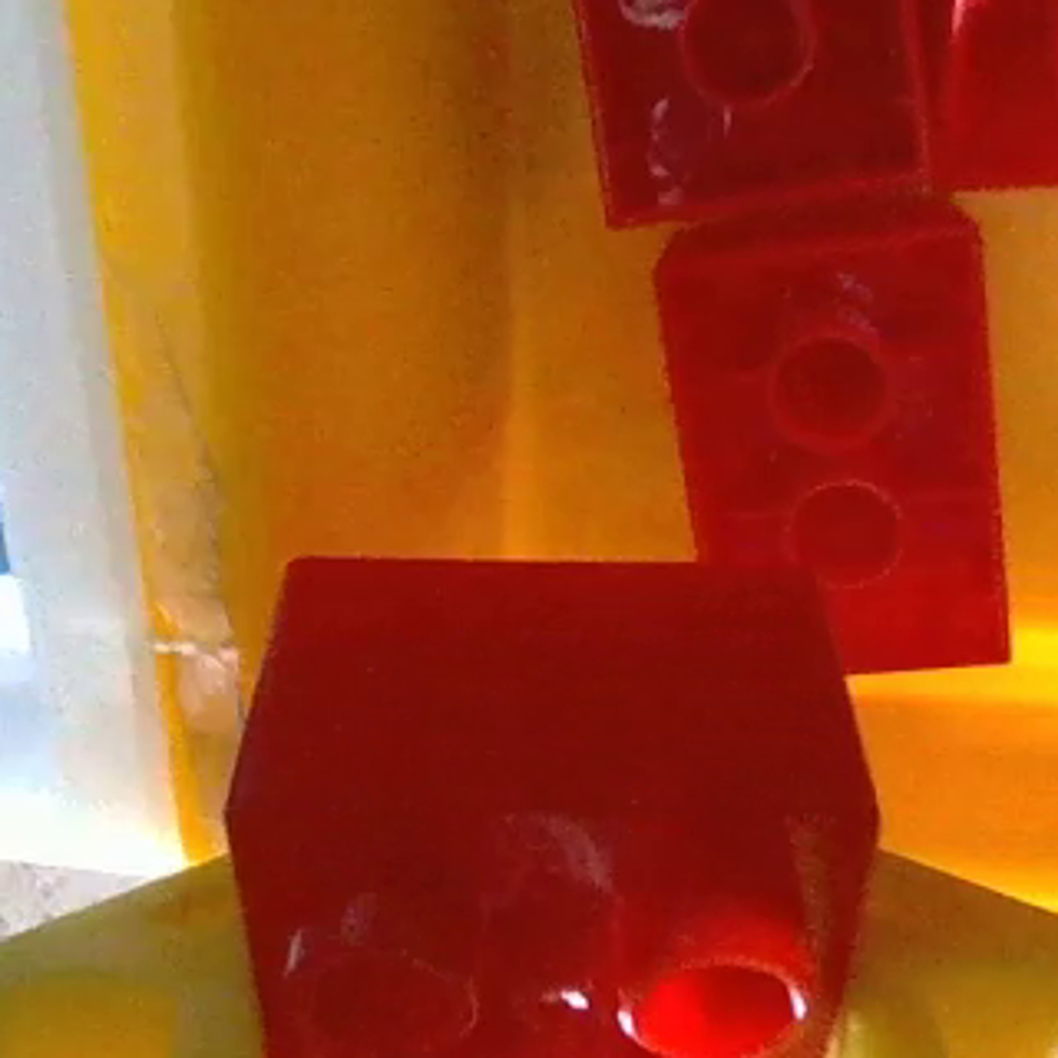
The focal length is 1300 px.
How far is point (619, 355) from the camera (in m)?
0.154
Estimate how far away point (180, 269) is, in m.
0.083
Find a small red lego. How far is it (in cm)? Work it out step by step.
Location: (824, 325)
Edges: (682, 448), (992, 427)
Span in the image = √((992 - 682)² + (448 - 427)²) = 311 px
True span ≈ 2.9 cm
Depth = focal length · true span / span in the image = 1300 · 2.9 / 311 = 12.1 cm
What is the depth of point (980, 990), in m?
0.070
